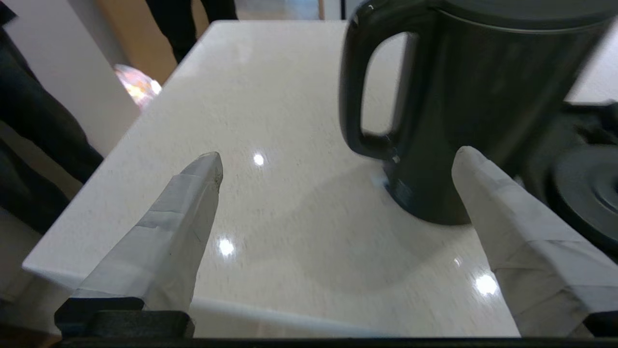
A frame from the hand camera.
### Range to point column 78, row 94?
58.5 in

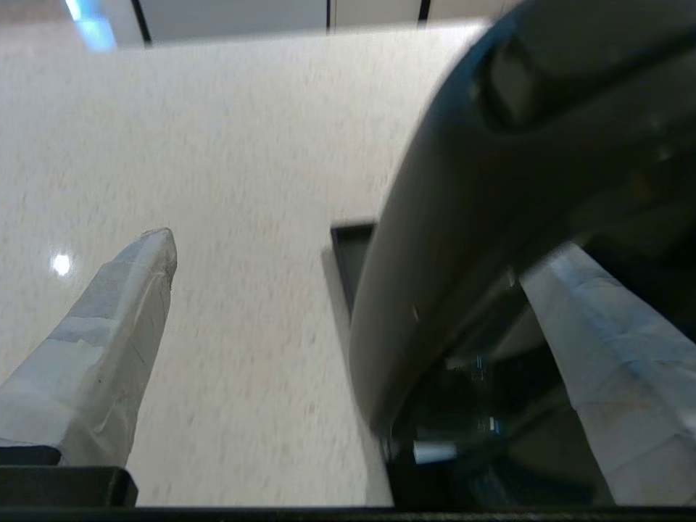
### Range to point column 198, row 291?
12.7 in

